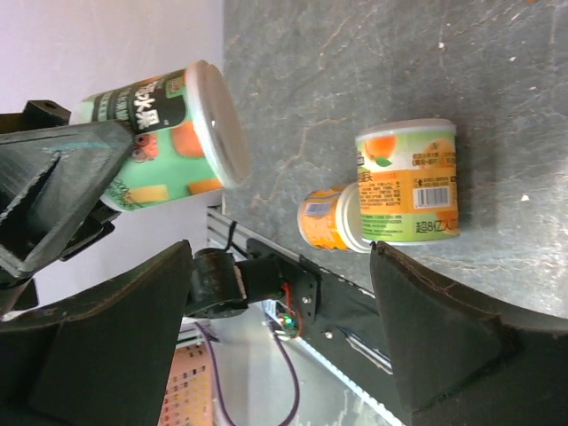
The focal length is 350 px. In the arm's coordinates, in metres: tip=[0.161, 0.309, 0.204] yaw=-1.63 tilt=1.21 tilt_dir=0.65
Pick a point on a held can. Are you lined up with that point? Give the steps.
Held can: pixel (169, 142)
Going straight down, the gripper lands at: (510, 224)
Error right in the picture: about -0.037 m
Error up in the picture: about 0.049 m
Picture right, in the arm's axes = (cos(yaw), sin(yaw)) = (cos(-1.63), sin(-1.63)) = (-0.059, -0.998)
Picture up, in the arm's axes = (-sin(yaw), cos(yaw)) = (0.998, -0.059)
Move = error right * picture right + error up * picture up = -0.037 * (-0.059, -0.998) + 0.049 * (0.998, -0.059) = (0.051, 0.034) m
New position = tip + move = (0.161, 0.309) + (0.051, 0.034) = (0.212, 0.343) m
Distance to move = sqrt(0.051^2 + 0.034^2) = 0.061 m
Lined up (within 0.02 m)? 0.061 >= 0.02, so no
